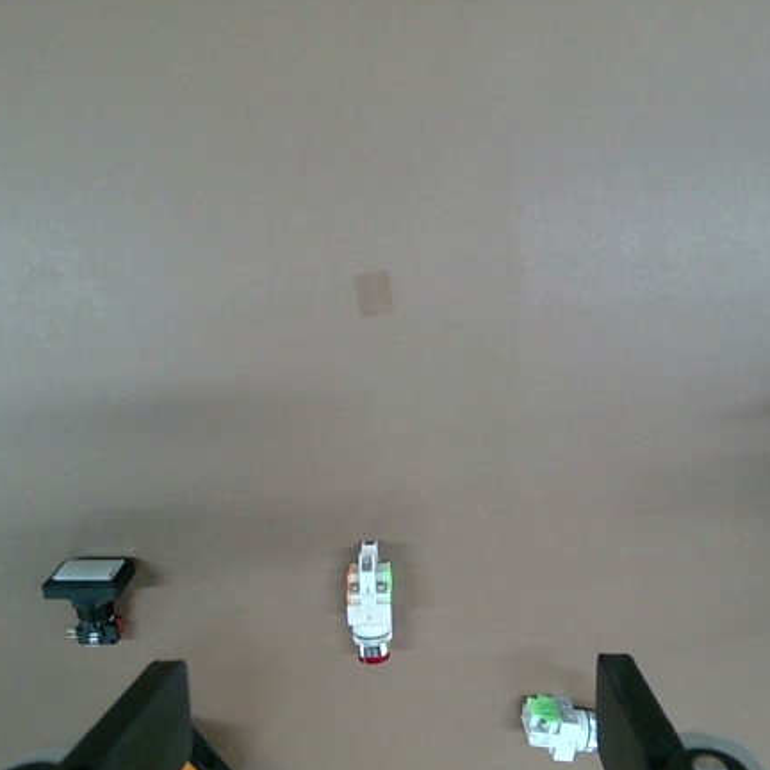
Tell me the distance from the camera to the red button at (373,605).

47.3 centimeters

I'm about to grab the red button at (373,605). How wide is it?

3.2 centimeters

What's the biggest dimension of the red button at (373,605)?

8.5 centimeters

